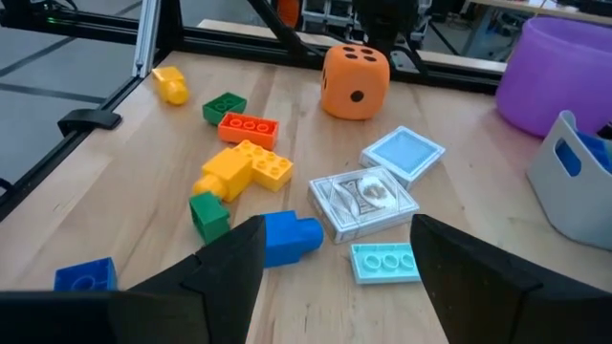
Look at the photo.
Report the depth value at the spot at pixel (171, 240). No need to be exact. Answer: 26 centimeters
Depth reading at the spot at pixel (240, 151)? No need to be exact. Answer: 32 centimeters
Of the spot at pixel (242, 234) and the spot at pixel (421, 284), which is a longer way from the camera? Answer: the spot at pixel (421, 284)
